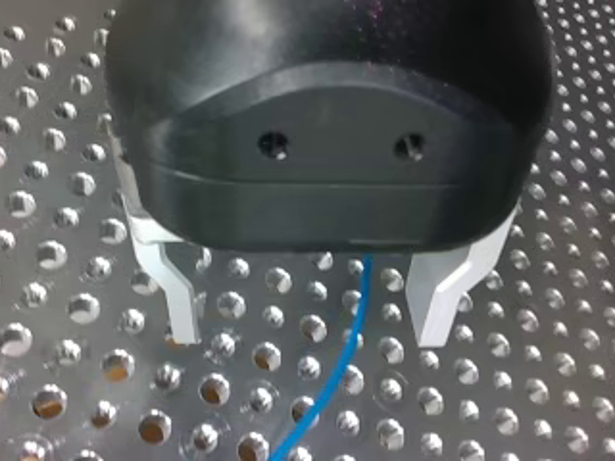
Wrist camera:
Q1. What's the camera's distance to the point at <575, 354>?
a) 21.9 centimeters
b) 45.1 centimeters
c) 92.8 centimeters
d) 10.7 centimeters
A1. a

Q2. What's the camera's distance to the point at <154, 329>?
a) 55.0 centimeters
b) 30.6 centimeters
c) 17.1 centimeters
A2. c

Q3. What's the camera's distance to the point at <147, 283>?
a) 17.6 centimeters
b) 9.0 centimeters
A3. a

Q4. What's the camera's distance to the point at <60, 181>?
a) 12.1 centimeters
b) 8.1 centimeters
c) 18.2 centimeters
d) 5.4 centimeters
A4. c

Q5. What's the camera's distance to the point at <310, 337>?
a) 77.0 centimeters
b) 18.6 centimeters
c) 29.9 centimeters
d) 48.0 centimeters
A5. b

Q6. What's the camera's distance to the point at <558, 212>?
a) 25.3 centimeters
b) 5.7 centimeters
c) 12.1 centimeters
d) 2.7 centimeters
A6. a

